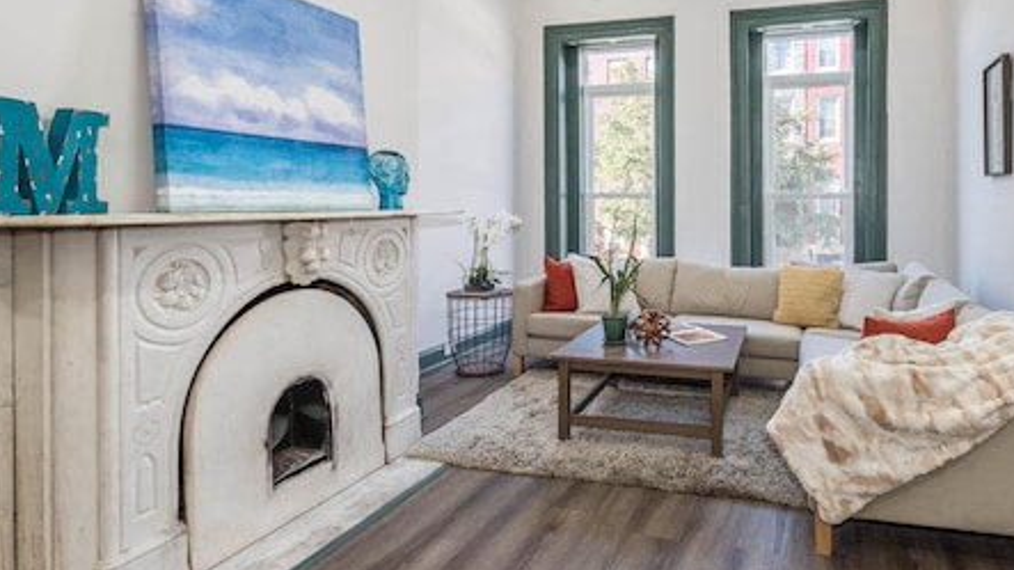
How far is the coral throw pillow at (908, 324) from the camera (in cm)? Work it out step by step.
Edges: (861, 330), (956, 323)
True size ≈ 41.6 cm
Size in the image = √((956 − 861)² + (330 − 323)²) = 95 px
Focal length ≈ 640 px
Distance = focal length × true size / size in the image = 640 × 41.6 / 95 = 280.3 cm
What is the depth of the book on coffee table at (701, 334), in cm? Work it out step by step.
Edges: (669, 338), (722, 333)
True size ≈ 30.6 cm
Size in the image = √((722 − 669)² + (338 − 333)²) = 53 px
Distance = focal length × true size / size in the image = 640 × 30.6 / 53 = 369.5 cm
